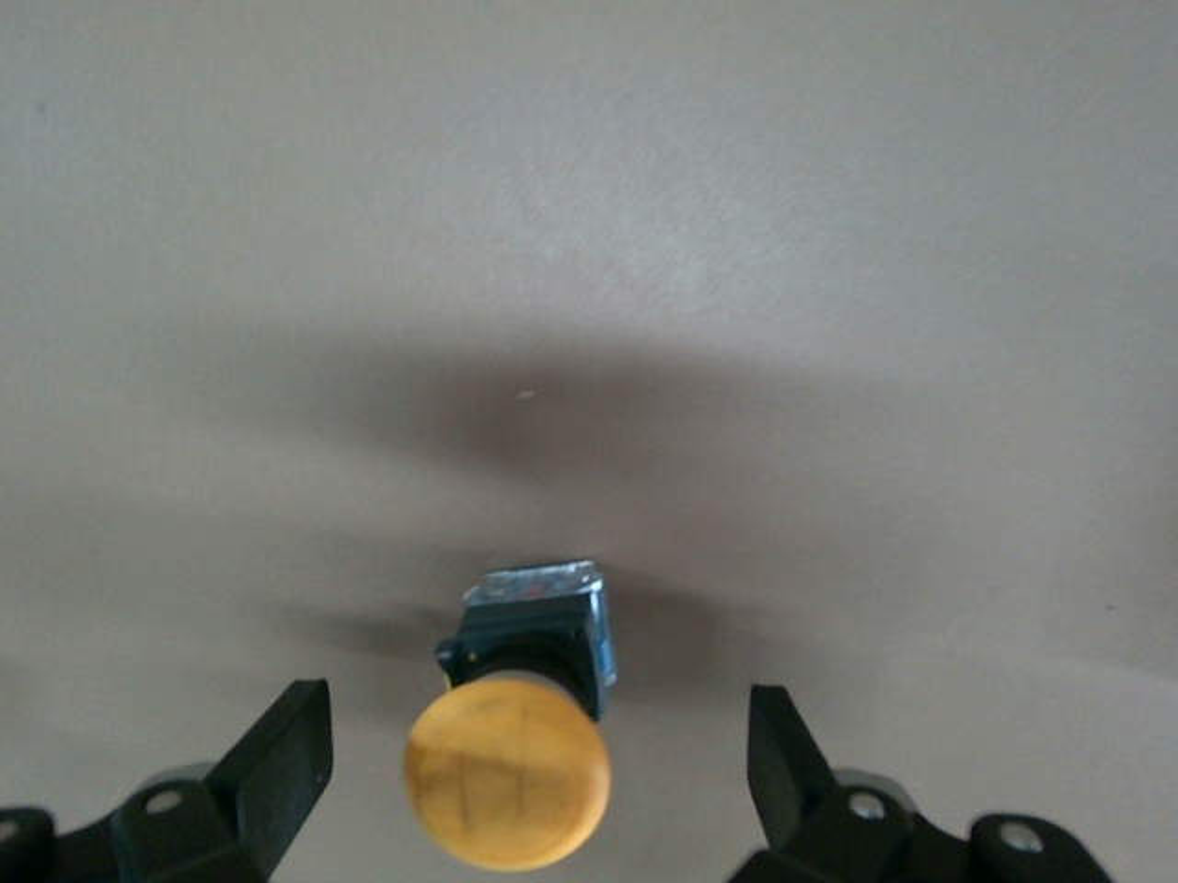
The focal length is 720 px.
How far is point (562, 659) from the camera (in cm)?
15.9
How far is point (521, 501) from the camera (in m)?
0.20
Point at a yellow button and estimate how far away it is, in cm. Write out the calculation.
Location: (505, 755)
Endpoints: (404, 774), (610, 774)
Apparent size = 610 - 404 = 206 px
Real size ≈ 3.7 cm
Depth = focal length · real size / apparent size = 720 · 3.7 / 206 = 12.9 cm
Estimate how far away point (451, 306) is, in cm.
19.1
